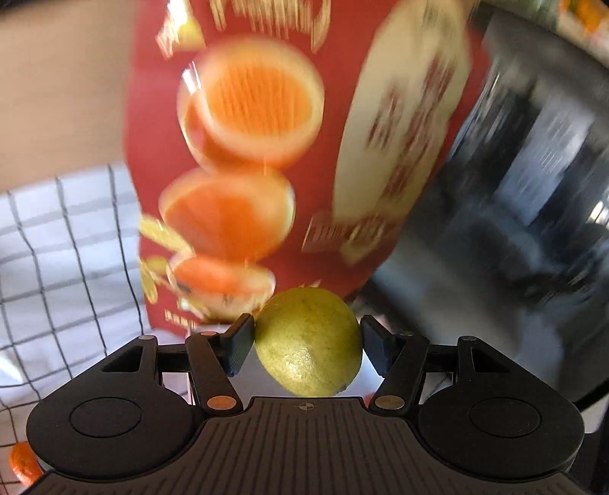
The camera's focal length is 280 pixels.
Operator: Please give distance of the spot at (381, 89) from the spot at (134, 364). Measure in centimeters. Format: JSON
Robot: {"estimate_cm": 18}
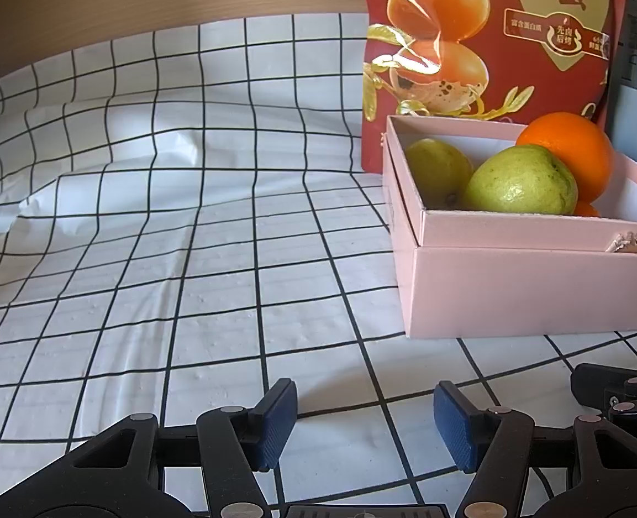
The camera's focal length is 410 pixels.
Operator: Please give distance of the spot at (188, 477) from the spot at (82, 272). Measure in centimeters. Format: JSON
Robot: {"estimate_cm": 20}
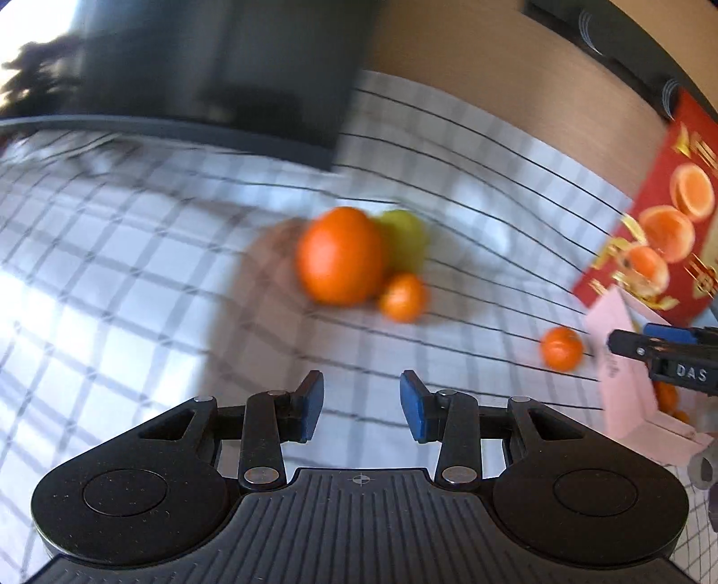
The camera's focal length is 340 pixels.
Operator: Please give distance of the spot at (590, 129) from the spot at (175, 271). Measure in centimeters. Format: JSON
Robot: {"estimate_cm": 47}
